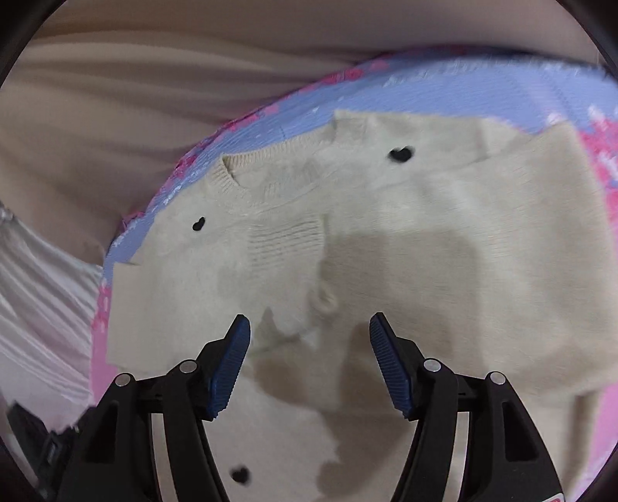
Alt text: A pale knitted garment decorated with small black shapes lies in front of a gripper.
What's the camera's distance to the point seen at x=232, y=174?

0.256 metres.

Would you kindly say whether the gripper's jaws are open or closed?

Open, with a gap between them

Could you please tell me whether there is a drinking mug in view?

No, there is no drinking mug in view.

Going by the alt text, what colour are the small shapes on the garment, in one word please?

Black

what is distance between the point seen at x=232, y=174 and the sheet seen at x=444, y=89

0.257 metres.

